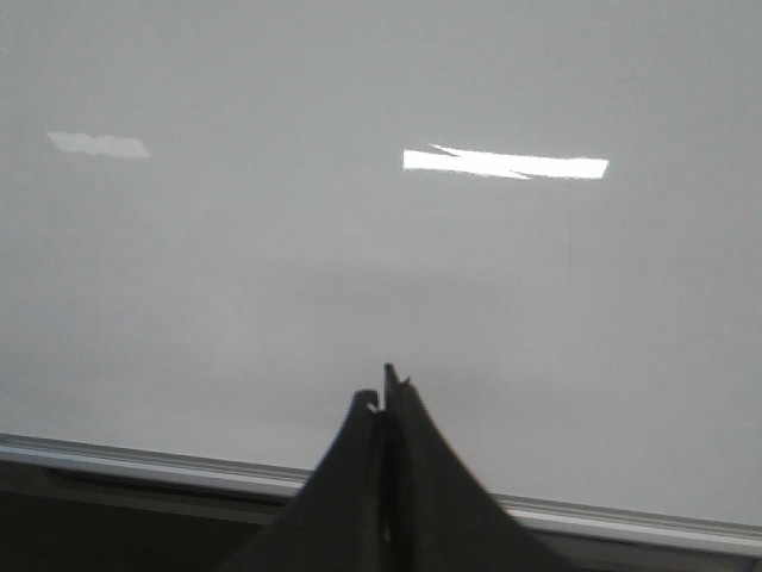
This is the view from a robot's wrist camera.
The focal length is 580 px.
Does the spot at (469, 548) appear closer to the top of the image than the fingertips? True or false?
false

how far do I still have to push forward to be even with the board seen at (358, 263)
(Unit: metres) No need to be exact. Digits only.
0.23

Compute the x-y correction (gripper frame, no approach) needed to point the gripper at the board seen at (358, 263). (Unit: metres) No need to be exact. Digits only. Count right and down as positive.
(-0.02, 0.05)

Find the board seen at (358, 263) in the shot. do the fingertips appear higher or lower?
lower

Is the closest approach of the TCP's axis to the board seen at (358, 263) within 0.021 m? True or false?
false

